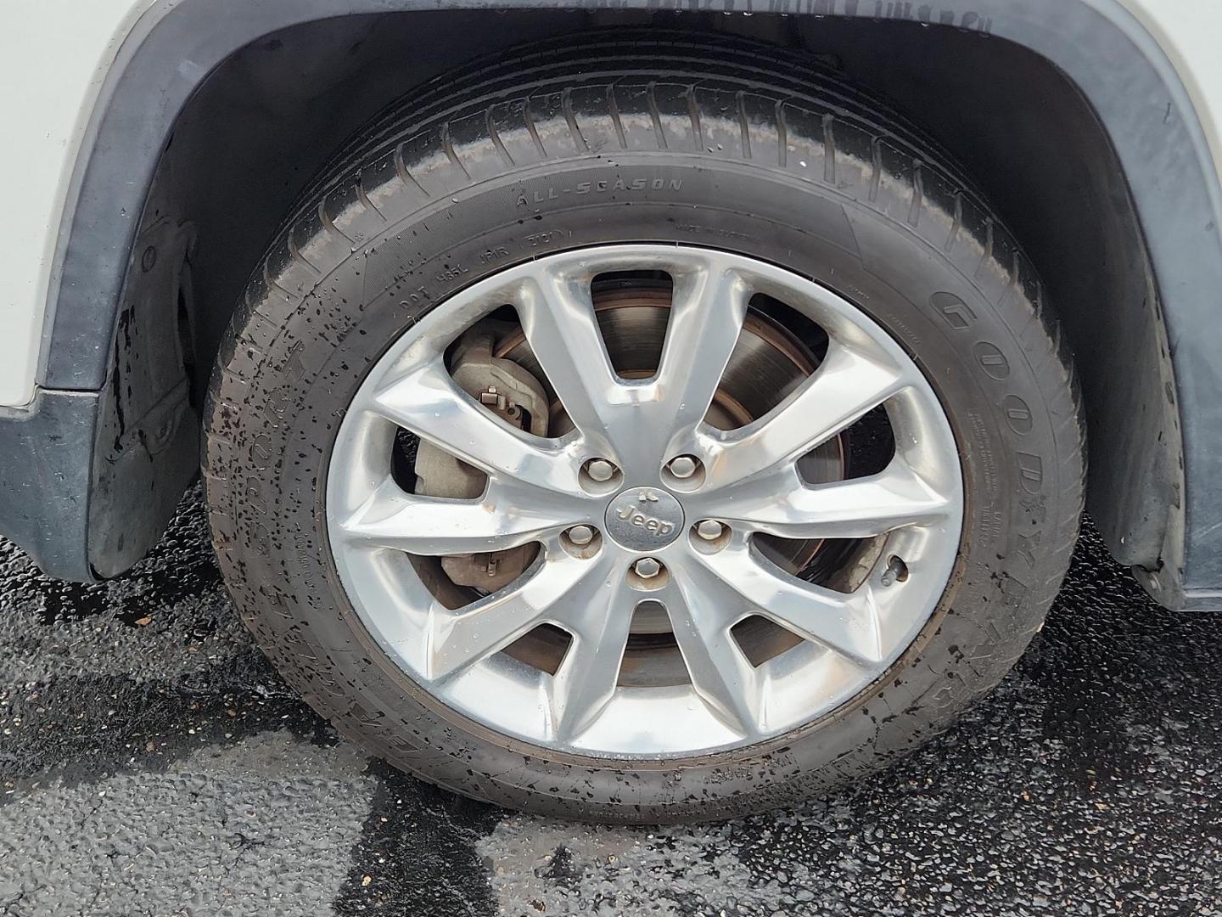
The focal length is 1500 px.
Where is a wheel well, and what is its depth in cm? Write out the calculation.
Pixel: (892, 61)
Edge pixels: (181, 113), (1149, 267)
Span in the image = sqrt((1149 - 181)^2 + (267 - 113)^2) = 980 px
True span ≈ 78.0 cm
Depth = focal length * true span / span in the image = 1500 * 78.0 / 980 = 119.4 cm
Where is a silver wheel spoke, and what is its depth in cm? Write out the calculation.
Pixel: (832, 505)
Edge pixels: (700, 508), (955, 503)
Span in the image = sqrt((955 - 700)^2 + (508 - 503)^2) = 255 px
True span ≈ 20.5 cm
Depth = focal length * true span / span in the image = 1500 * 20.5 / 255 = 120.6 cm
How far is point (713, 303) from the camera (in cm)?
112.9
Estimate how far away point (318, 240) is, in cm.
110.8
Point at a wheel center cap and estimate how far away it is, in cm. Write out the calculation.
Pixel: (644, 519)
Edge pixels: (605, 520), (682, 517)
Span in the image = sqrt((682 - 605)^2 + (520 - 517)^2) = 77 px
True span ≈ 6.2 cm
Depth = focal length * true span / span in the image = 1500 * 6.2 / 77 = 120.8 cm
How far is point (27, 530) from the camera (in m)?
1.191
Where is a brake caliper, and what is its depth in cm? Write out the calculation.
Pixel: (469, 481)
Edge pixels: (474, 586), (491, 322)
Span in the image = sqrt((491 - 474)^2 + (586 - 322)^2) = 265 px
True span ≈ 22.1 cm
Depth = focal length * true span / span in the image = 1500 * 22.1 / 265 = 125.1 cm
